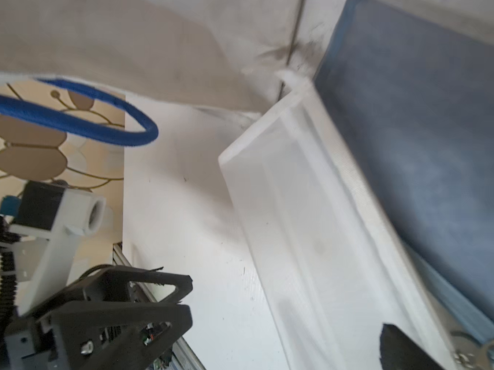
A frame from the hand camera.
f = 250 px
Input: Would a person facing the camera see the blue-grey pouch seen at (469, 177) to the left of the white translucent pencil pouch seen at (309, 253)?
A: yes
B: no
Output: A
Input: Suppose a depth-based mist overlay is applied to the picture. Which of the blue-grey pouch seen at (469, 177) or the white translucent pencil pouch seen at (309, 253) would be hidden less by the mist?
A: the blue-grey pouch
B: the white translucent pencil pouch
Output: A
Input: Taking error as where the robot ended minus where it should be, in image x increasing rightward: if it should be at the white translucent pencil pouch seen at (309, 253) but ended at the blue-grey pouch seen at (469, 177), is the error positive or negative?
A: positive
B: negative
Output: A
Input: If y counts upward from the bottom of the image, does min(y of the blue-grey pouch seen at (469, 177), y of the white translucent pencil pouch seen at (309, 253)) equal the y of the blue-grey pouch seen at (469, 177)?
A: no
B: yes
Output: A
